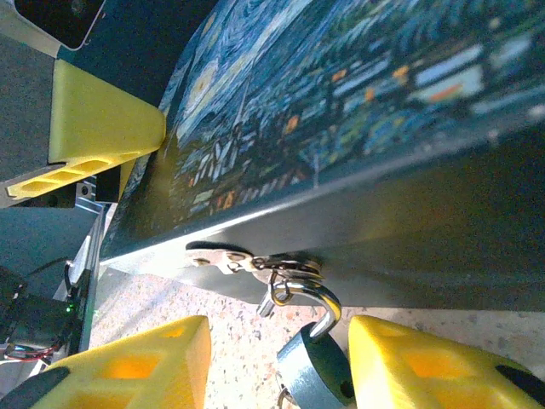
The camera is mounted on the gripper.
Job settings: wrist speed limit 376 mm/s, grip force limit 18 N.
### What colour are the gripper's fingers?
Yellow

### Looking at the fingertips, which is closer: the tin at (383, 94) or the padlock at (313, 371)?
the padlock

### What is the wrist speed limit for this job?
The wrist speed limit is 376 mm/s.

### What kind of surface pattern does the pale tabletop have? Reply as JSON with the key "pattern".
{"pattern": "speckled"}

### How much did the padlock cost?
The photo can't tell.

